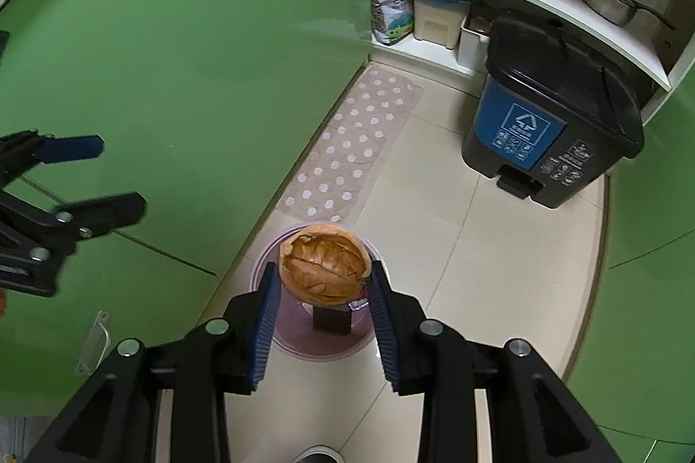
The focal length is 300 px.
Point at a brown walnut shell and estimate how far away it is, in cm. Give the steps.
Position in the image: (324, 264)
Edge pixels: (278, 262), (370, 269)
Span in pixels = √((370 - 278)² + (269 - 262)²) = 92 px
True span ≈ 3.7 cm
Distance = focal length · true span / span in pixels = 300 · 3.7 / 92 = 12.1 cm
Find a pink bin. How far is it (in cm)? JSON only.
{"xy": [267, 252], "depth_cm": 46.8}
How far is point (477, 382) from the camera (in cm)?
5.9
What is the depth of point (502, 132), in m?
0.582
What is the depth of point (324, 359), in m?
0.385
